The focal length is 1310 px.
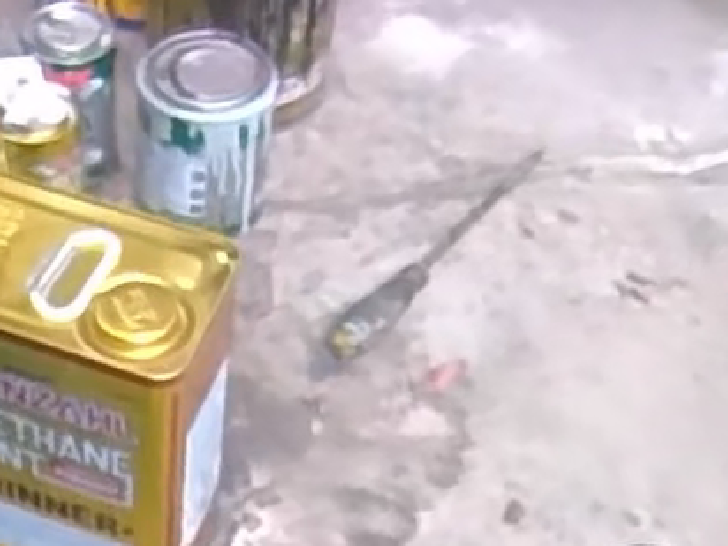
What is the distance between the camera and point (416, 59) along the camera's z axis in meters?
1.220

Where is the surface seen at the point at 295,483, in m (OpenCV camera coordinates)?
(-0.046, 0.139, 0.878)

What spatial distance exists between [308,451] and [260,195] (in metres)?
0.243

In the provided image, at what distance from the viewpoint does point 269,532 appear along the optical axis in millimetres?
854

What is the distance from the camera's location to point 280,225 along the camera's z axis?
1.041 m

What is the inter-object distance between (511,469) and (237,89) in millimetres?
332

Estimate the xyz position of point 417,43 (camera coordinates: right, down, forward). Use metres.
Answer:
(0.047, -0.212, 1.233)

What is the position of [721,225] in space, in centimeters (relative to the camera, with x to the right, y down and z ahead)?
(27.8, -3.9, 111.2)

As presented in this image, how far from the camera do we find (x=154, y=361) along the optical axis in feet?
2.053

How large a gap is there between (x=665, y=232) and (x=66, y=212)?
563 millimetres

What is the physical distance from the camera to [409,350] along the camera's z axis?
98.0 cm

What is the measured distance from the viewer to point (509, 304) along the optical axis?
1026 mm

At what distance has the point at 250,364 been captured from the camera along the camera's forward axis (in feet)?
3.082

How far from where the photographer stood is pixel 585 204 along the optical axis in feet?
3.643

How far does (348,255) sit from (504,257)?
0.396 feet

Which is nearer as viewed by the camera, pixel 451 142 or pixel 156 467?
pixel 156 467

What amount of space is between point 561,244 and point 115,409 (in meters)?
0.520

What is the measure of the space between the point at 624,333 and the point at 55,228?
0.495m

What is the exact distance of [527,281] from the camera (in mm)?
1044
